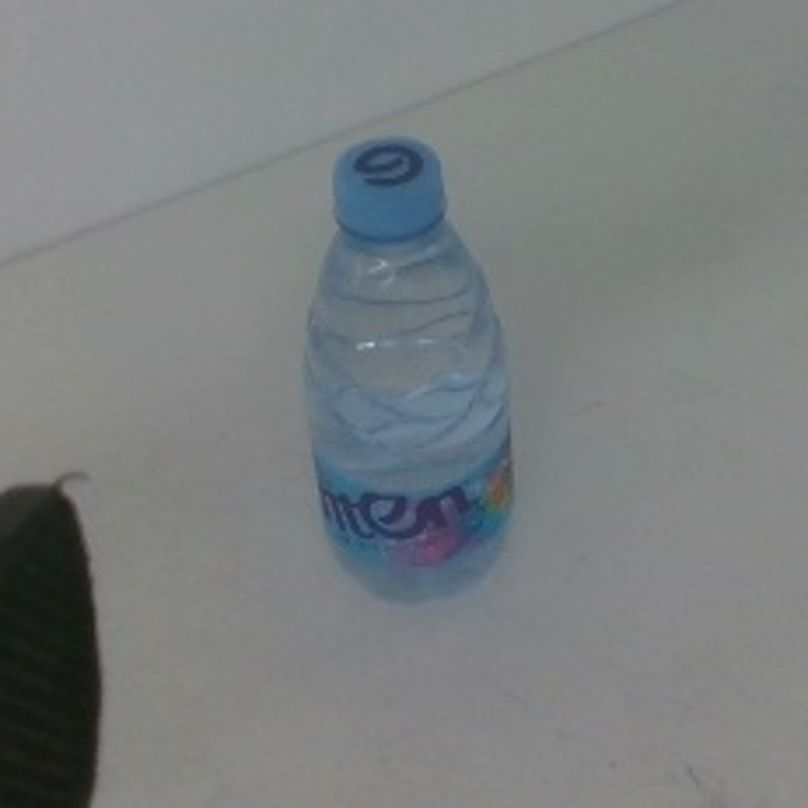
Operator: Test: the bottle width greater than 10 centimeters? Format: JSON
Robot: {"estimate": false}
